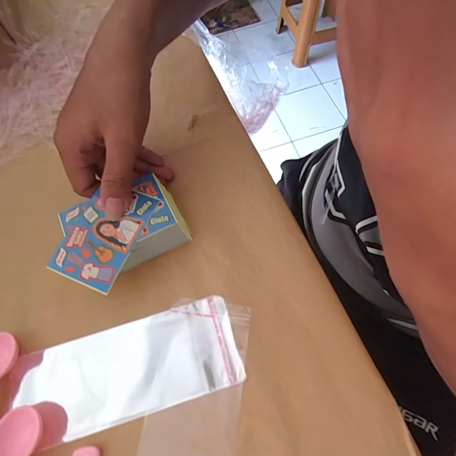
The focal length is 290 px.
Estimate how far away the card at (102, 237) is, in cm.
24.9
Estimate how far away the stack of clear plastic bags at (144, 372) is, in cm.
23.8
